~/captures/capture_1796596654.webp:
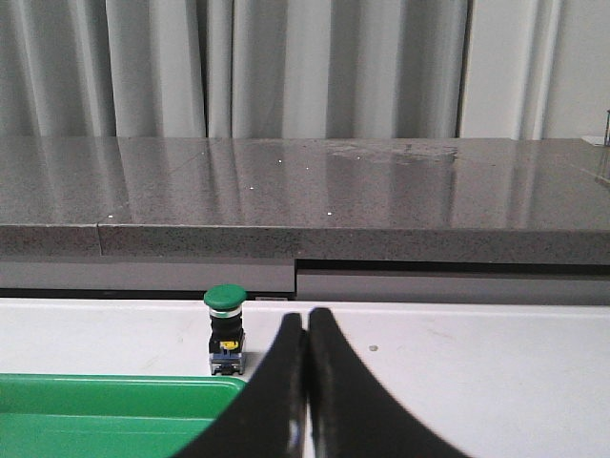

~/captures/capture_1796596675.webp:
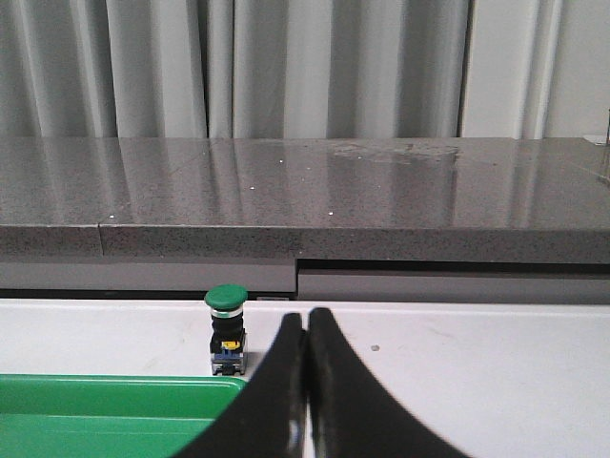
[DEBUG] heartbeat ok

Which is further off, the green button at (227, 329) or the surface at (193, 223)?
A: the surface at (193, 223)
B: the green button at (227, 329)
A
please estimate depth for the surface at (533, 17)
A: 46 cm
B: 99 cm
B
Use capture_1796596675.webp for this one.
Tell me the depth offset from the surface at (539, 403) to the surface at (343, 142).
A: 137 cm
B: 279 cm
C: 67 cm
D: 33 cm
C
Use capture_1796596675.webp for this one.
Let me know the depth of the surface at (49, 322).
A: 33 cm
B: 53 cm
B
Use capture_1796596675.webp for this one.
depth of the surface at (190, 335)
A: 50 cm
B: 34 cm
A
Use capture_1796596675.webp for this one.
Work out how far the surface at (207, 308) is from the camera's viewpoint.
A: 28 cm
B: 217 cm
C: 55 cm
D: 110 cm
C
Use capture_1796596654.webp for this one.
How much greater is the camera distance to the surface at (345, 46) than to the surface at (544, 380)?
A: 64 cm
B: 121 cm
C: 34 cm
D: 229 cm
A
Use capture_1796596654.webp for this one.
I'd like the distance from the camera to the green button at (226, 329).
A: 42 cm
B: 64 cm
A
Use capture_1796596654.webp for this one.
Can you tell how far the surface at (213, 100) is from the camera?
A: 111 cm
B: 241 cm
A
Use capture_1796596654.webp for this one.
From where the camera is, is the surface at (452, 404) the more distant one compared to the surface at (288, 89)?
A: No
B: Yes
A
